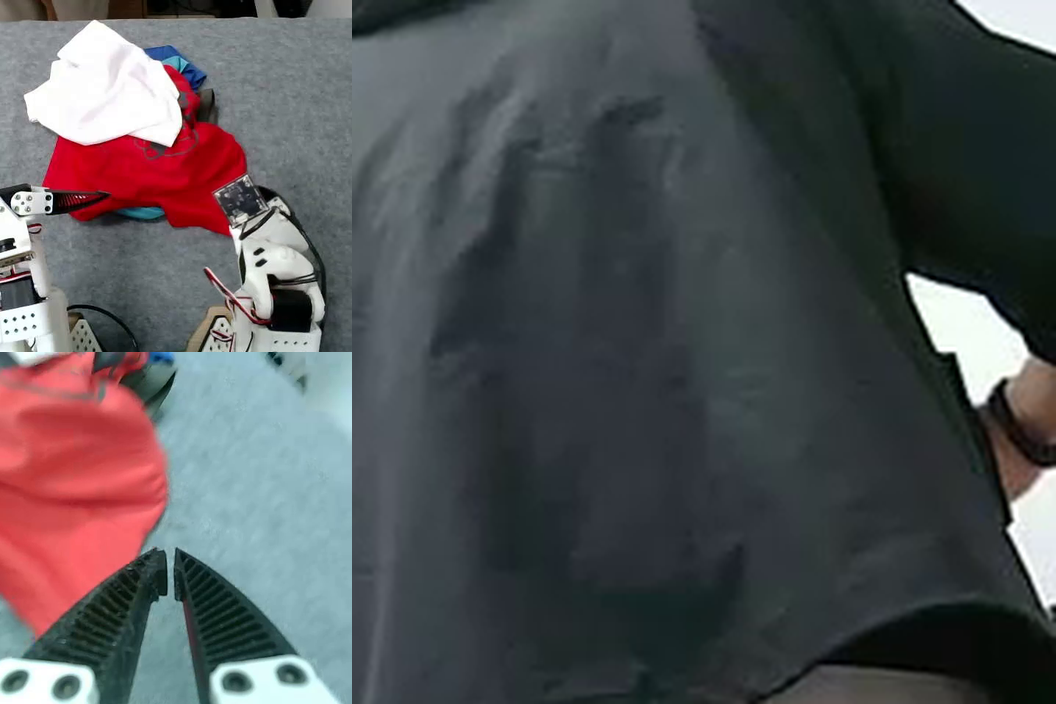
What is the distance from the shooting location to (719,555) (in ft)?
2.168

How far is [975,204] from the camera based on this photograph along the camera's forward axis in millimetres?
874

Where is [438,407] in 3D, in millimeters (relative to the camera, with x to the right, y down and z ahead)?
(-114, 23, 696)

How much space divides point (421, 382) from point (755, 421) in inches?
5.82

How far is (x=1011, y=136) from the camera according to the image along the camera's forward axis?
0.878m

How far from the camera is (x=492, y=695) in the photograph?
2.099 ft

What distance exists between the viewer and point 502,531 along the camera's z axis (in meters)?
0.669

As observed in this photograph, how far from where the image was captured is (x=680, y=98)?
0.765m

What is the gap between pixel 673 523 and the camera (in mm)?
665

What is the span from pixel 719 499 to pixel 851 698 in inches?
3.69

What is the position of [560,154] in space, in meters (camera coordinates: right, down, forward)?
(-0.066, -0.091, 0.754)

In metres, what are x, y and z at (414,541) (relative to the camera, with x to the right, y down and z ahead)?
(-0.121, 0.080, 0.674)

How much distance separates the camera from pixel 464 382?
700 millimetres

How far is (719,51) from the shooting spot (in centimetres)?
77.9
